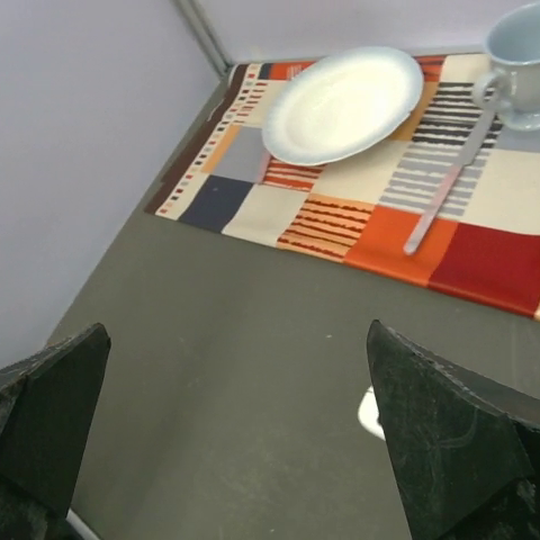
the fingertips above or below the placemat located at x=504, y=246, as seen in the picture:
Below
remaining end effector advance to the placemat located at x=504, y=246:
20.1 centimeters
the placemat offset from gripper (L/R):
Right by 24.4 centimeters
